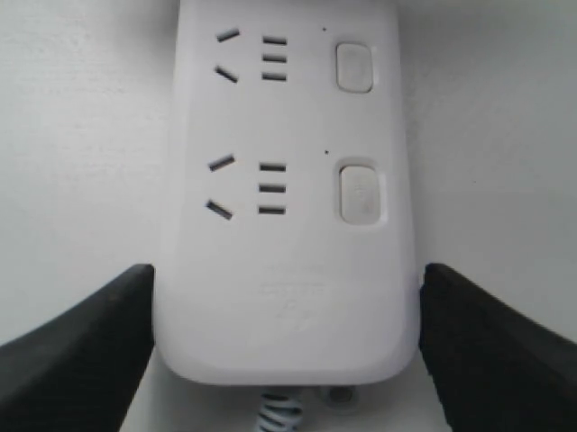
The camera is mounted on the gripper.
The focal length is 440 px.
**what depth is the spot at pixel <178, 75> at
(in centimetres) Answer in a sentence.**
Looking through the camera, the spot at pixel <178, 75> is about 13.1 centimetres away.

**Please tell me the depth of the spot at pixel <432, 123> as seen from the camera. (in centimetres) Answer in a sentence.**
The spot at pixel <432, 123> lies at roughly 16.7 centimetres from the camera.

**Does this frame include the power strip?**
Yep.

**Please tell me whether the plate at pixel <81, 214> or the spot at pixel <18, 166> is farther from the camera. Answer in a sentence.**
This image doesn't seem to have a plate in it.

